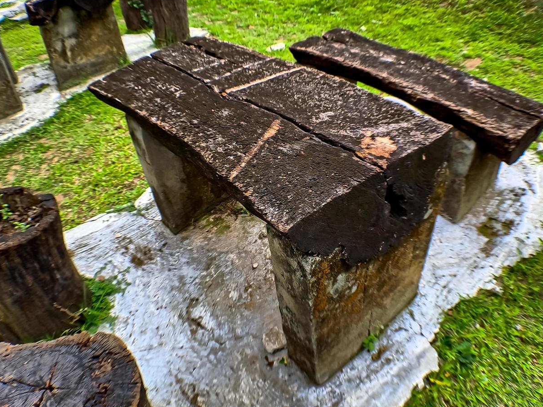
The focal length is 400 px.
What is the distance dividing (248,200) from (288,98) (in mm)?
759

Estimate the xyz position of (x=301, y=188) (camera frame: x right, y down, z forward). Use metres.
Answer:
(0.11, -0.06, 1.49)

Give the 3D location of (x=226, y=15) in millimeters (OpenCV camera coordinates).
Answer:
(-764, -3156, 6627)

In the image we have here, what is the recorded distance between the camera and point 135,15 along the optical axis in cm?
638

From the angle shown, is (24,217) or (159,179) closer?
(24,217)

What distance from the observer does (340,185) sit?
1469mm

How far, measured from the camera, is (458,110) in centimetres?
238

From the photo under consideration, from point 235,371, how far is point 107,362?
1.01 m

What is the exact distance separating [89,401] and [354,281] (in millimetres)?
1128

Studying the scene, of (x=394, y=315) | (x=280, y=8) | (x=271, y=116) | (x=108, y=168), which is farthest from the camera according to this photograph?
(x=280, y=8)

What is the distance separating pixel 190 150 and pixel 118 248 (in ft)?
4.78

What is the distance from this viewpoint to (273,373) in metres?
2.15

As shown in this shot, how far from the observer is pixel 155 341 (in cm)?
239

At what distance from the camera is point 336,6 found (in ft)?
20.5

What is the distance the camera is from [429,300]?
7.92ft

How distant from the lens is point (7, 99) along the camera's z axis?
4.69 metres

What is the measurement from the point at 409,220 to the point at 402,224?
0.16 ft

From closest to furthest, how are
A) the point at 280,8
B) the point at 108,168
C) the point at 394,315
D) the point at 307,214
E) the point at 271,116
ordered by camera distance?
the point at 307,214
the point at 271,116
the point at 394,315
the point at 108,168
the point at 280,8

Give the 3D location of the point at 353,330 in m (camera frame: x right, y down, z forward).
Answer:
(0.42, 0.65, 2.05)

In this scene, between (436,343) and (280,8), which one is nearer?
(436,343)

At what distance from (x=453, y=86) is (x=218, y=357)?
2.25 meters

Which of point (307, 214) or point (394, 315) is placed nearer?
point (307, 214)

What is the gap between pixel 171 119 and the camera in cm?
204
